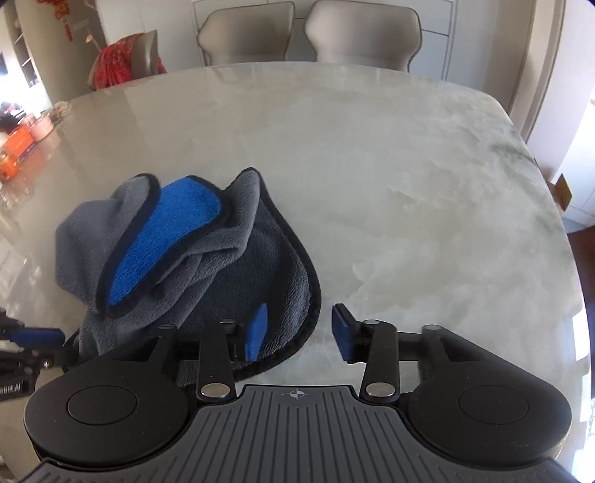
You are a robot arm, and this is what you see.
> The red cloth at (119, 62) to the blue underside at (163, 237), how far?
Roughly 1.353 meters in a straight line.
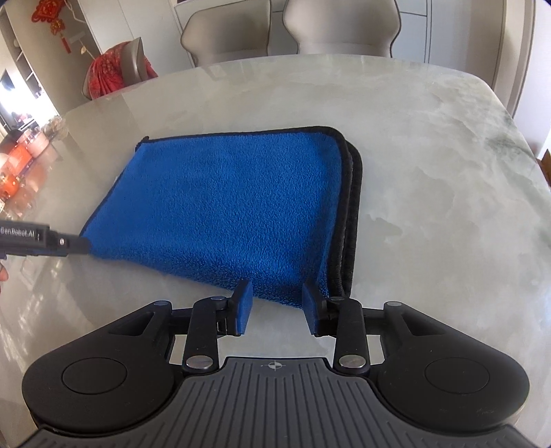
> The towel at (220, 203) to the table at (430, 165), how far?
Roughly 0.210 meters in a straight line.
